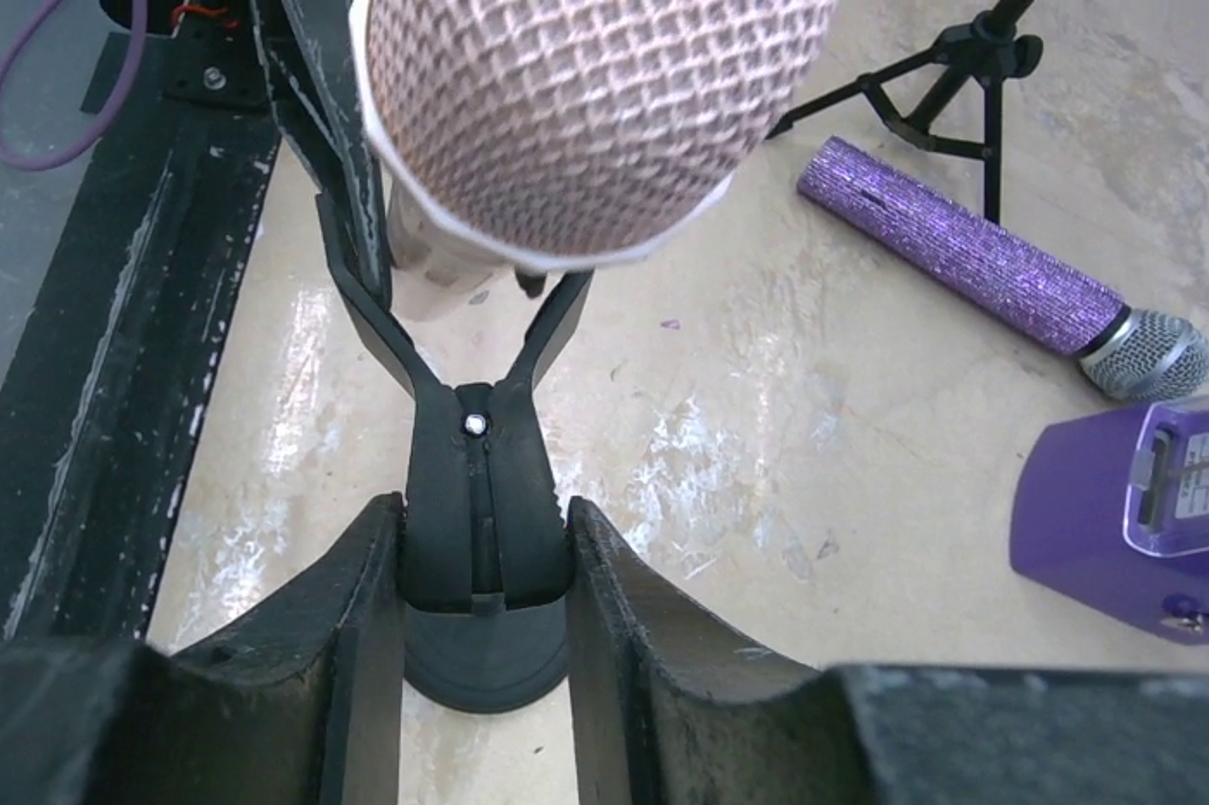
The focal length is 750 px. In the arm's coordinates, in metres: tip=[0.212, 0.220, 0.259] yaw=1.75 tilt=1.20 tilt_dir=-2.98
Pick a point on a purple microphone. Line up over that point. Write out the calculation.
Purple microphone: at (1140, 349)
Spot straight below the gripper: (476, 663)
Gap right in the image ≈ 0.351 m
Gap up in the image ≈ 0.153 m
Image right, in the arm's axes = (cos(yaw), sin(yaw)) = (cos(1.75), sin(1.75)) = (-0.178, 0.984)
Image up, in the arm's axes = (-sin(yaw), cos(yaw)) = (-0.984, -0.178)
Move = gap right × image right + gap up × image up = 0.351 × (-0.178, 0.984) + 0.153 × (-0.984, -0.178) = (-0.213, 0.318) m
Target = tip + move = (0.212, 0.220) + (-0.213, 0.318) = (-0.001, 0.538) m
Length of the move = √((-0.213)² + 0.318²) = 0.383 m
Lined up to begin with (within 0.02 m)? 0.383 ≥ 0.02, so no
